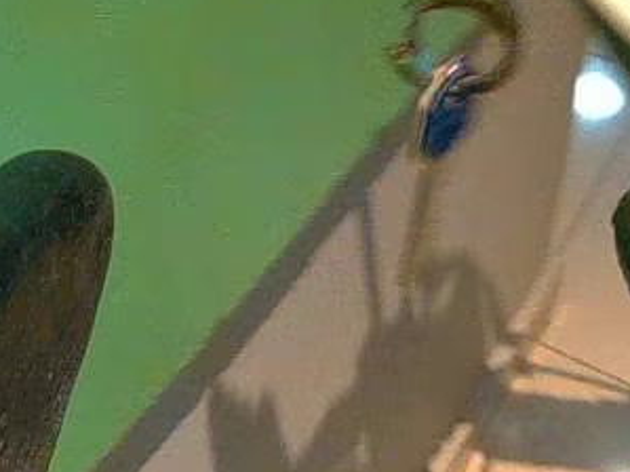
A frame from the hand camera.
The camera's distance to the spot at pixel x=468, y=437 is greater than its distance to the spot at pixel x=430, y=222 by 0.34 m.
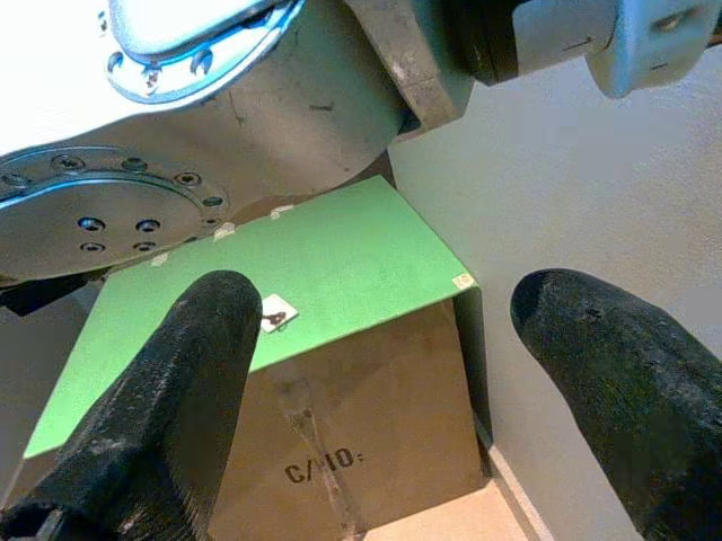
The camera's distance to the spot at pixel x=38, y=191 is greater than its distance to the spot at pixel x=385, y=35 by 0.03 m.
